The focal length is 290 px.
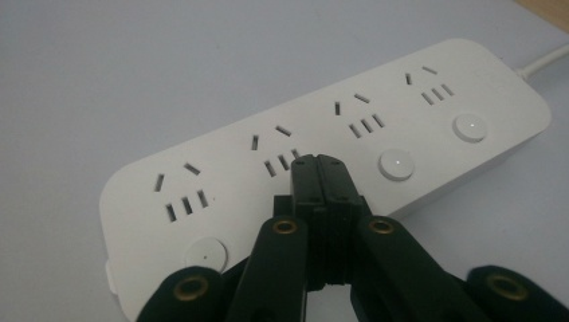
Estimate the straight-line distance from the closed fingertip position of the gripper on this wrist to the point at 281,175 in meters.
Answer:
0.013

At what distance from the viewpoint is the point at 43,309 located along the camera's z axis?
122mm

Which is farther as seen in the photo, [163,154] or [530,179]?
[530,179]

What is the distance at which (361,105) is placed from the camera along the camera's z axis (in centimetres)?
13.8

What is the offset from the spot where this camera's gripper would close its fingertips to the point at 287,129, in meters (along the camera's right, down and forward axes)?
(-0.007, -0.021, 0.018)

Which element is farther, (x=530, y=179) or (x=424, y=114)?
(x=530, y=179)

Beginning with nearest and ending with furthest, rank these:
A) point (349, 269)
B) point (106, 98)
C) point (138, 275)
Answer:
point (349, 269), point (138, 275), point (106, 98)

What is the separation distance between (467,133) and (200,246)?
0.123 m

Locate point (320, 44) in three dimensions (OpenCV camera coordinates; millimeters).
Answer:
(25, -80, 202)

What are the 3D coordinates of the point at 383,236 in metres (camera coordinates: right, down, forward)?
(0.022, 0.017, 0.065)

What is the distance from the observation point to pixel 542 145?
0.167 metres

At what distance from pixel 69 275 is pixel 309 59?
176 mm

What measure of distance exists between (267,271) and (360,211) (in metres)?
0.030

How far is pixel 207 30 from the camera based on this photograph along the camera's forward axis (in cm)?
20.6

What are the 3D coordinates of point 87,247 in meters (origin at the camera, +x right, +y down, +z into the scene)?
(-0.091, 0.040, 0.135)

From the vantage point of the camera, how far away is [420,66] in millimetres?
151

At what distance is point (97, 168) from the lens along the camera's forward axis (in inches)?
6.04

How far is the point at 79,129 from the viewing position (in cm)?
16.4

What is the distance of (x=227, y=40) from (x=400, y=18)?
0.130 m

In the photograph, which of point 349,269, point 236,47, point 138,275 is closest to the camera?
point 349,269

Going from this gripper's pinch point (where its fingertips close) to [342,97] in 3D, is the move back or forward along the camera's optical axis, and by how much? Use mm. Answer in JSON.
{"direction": "forward", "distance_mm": 28}

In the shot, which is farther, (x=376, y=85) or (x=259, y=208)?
(x=376, y=85)

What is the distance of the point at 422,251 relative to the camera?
0.060 meters

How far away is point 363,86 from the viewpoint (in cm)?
14.3

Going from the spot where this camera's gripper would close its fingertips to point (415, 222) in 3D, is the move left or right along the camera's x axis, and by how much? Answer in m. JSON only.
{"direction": "right", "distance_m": 0.056}

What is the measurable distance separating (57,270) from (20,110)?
0.102 metres

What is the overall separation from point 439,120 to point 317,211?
0.311ft
